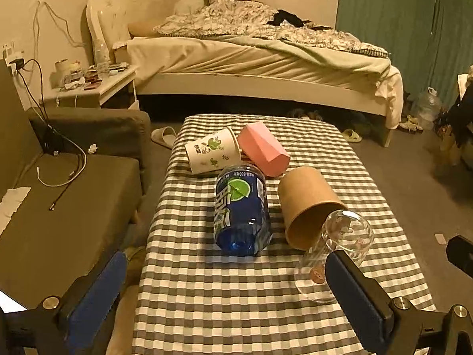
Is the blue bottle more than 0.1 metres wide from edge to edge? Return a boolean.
False
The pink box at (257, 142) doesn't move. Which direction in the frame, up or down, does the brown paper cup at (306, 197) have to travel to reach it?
up
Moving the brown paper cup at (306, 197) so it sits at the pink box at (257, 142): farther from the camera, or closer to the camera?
farther
